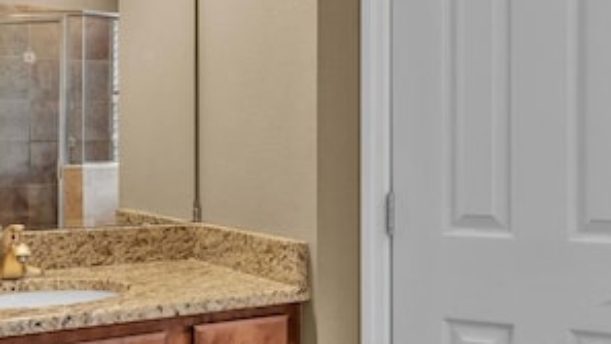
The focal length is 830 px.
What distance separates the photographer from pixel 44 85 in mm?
2316

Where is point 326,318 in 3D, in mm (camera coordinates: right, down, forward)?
(48, 360, 2082)

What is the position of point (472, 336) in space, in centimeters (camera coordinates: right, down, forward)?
(37, 37, 195)

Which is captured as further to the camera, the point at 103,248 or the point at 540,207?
the point at 103,248

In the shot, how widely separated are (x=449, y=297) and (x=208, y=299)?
1.82ft

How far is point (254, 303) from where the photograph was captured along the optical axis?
200cm

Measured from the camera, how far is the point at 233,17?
2.31 meters

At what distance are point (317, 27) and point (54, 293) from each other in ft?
3.13

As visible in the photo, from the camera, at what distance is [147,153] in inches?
97.5

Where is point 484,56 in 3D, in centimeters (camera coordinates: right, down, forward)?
(40, -26, 193)

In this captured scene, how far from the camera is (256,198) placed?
225cm

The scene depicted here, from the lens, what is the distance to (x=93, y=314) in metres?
1.75

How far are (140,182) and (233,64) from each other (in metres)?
0.47

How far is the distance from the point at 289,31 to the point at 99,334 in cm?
88

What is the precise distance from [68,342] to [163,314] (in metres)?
0.22

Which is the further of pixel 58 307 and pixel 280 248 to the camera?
pixel 280 248

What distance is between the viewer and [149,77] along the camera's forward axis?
2.49 m

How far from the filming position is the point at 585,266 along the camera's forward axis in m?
1.82

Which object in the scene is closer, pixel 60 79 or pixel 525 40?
pixel 525 40

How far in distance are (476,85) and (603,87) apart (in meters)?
0.27

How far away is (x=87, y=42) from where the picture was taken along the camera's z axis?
2.40 metres
